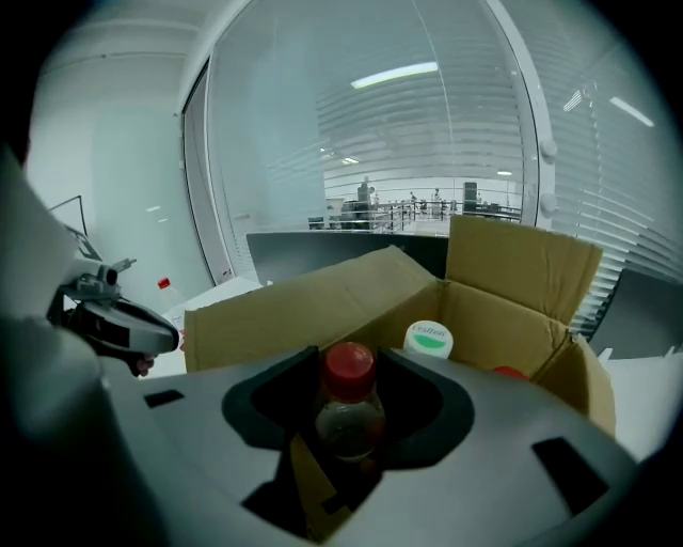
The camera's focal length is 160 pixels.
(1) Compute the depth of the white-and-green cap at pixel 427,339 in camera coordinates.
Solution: 9.4 centimetres.
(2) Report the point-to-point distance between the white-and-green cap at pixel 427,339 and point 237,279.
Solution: 97.3 centimetres.
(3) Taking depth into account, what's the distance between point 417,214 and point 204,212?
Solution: 219.7 centimetres.
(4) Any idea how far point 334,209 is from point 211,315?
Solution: 40.1 centimetres.
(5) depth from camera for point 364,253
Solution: 35.6 centimetres.
